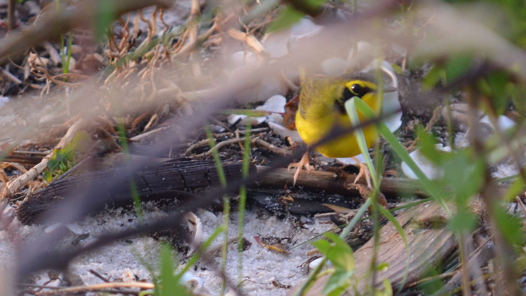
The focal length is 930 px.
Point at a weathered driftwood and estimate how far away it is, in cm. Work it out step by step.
Location: (188, 181)
Edge pixels: (19, 206), (413, 181)
Apparent size = sqrt((413 - 19)^2 + (206 - 181)^2) = 395 px
Real size: about 23.7 cm
Distance = focal length * real size / apparent size = 930 * 23.7 / 395 = 55.8 cm
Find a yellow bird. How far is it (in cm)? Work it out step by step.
Location: (335, 114)
Edge pixels: (293, 184), (363, 74)
Apparent size = sqrt((363 - 293)^2 + (184 - 74)^2) = 130 px
Real size: about 8.9 cm
Distance = focal length * real size / apparent size = 930 * 8.9 / 130 = 63.7 cm
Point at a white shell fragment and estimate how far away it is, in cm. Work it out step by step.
Location: (265, 106)
Edge pixels: (228, 123), (287, 102)
Apparent size = sqrt((287 - 228)^2 + (123 - 102)^2) = 63 px
Real size: about 4.4 cm
Distance = focal length * real size / apparent size = 930 * 4.4 / 63 = 65.0 cm
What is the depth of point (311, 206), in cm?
56.8
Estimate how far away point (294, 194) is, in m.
0.577
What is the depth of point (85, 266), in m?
0.515
